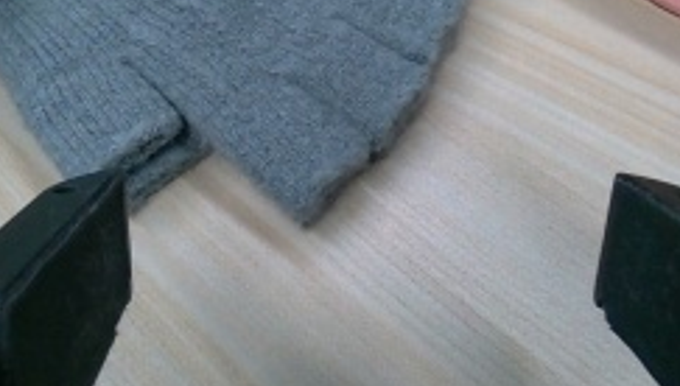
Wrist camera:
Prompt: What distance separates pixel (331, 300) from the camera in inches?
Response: 5 inches

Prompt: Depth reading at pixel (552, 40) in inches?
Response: 7 inches

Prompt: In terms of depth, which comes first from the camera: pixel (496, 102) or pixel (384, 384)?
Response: pixel (384, 384)

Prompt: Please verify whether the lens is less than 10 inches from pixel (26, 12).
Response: yes

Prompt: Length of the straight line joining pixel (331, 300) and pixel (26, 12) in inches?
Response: 5 inches

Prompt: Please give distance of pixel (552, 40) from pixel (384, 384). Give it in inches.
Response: 4 inches

